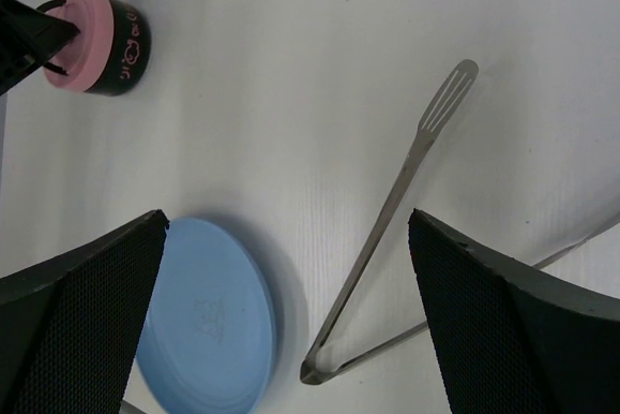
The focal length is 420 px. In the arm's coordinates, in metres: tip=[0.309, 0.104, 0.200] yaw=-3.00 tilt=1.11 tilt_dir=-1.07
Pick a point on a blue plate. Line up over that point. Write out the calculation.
Blue plate: at (207, 339)
Where the gripper would land: (434, 215)
Gap right in the picture ≈ -0.227 m
Gap up in the picture ≈ -0.125 m
Picture right, in the arm's axes = (cos(yaw), sin(yaw)) = (cos(-3.00), sin(-3.00)) = (-0.990, -0.141)
Picture up, in the arm's axes = (-sin(yaw), cos(yaw)) = (0.141, -0.990)
Move = gap right × picture right + gap up × picture up = -0.227 × (-0.990, -0.141) + (-0.125) × (0.141, -0.990) = (0.207, 0.156) m
New position = tip + move = (0.309, 0.104) + (0.207, 0.156) = (0.516, 0.260) m
Length of the move = √(0.207² + 0.156²) = 0.259 m
Lined up already (within 0.02 m)? 0.259 ≥ 0.02, so no
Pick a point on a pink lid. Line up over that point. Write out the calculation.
Pink lid: at (84, 59)
Where the gripper would land: (434, 215)
Gap right in the picture ≈ -0.343 m
Gap up in the picture ≈ 0.161 m
Picture right, in the arm's axes = (cos(yaw), sin(yaw)) = (cos(-3.00), sin(-3.00)) = (-0.990, -0.141)
Picture up, in the arm's axes = (-sin(yaw), cos(yaw)) = (0.141, -0.990)
Move = gap right × picture right + gap up × picture up = -0.343 × (-0.990, -0.141) + 0.161 × (0.141, -0.990) = (0.362, -0.111) m
New position = tip + move = (0.309, 0.104) + (0.362, -0.111) = (0.671, -0.007) m
Length of the move = √(0.362² + (-0.111)²) = 0.379 m
Lined up already (within 0.02 m)? 0.379 ≥ 0.02, so no
